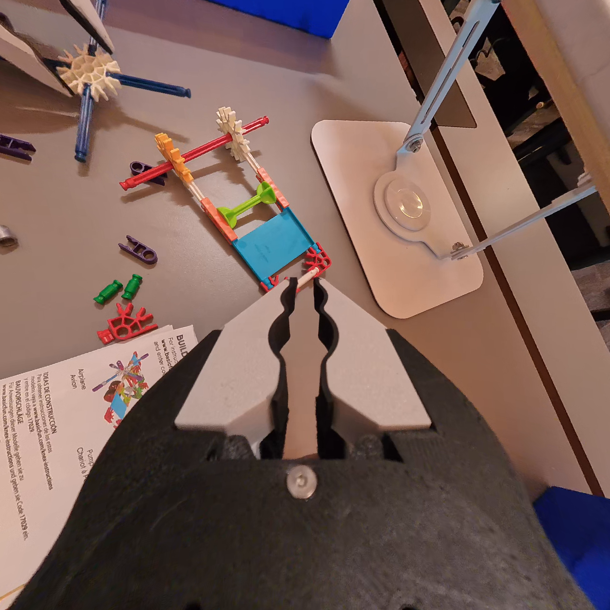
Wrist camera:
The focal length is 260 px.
Q: Estimate how far from the lens point (567, 457) is.
A: 287 mm
Q: Give the depth of point (459, 92) relative to the camera.
A: 400 mm
Q: In terms of depth, which comes first from the camera: point (193, 406) or point (387, 192)?
A: Point (193, 406)
